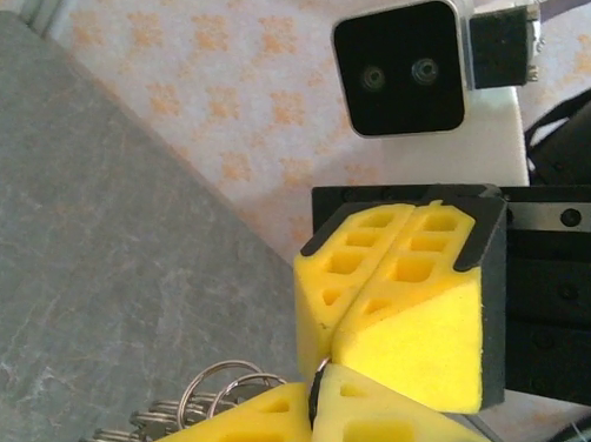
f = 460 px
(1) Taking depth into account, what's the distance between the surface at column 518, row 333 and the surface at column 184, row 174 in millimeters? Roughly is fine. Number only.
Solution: 569
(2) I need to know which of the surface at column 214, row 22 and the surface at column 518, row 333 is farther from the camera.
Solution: surface at column 214, row 22
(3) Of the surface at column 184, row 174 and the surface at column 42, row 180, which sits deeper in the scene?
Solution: surface at column 184, row 174
